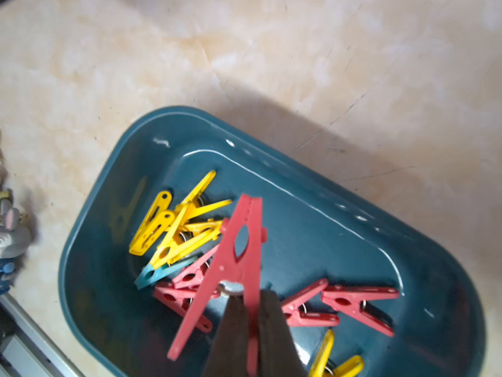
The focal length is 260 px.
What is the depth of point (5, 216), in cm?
23.7
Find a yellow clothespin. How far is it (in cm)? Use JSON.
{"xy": [149, 226], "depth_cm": 21.7}
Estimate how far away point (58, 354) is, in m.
0.239
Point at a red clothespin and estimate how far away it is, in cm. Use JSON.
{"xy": [345, 300], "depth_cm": 20.2}
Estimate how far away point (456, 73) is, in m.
0.212
